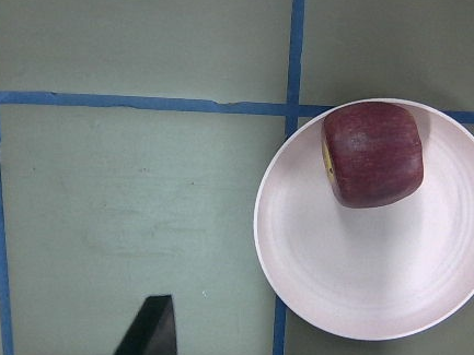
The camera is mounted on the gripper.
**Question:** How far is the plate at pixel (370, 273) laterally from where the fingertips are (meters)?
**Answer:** 0.051 m to the right.

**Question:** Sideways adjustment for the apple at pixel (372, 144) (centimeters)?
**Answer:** 3.9 cm to the right.

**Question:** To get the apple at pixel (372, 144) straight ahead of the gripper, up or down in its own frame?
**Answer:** Up.

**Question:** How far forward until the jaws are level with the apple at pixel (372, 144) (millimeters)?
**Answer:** 190 mm.

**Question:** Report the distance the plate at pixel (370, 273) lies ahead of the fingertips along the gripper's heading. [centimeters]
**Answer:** 26.7 cm.

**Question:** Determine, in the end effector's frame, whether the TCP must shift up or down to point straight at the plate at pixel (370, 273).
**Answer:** Down.

